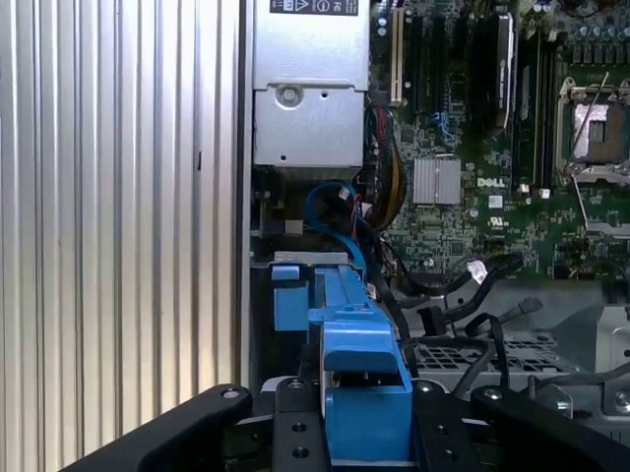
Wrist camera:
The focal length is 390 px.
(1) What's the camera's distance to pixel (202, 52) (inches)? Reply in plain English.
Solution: The distance between the lens and pixel (202, 52) is 15 inches.
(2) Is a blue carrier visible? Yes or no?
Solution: yes
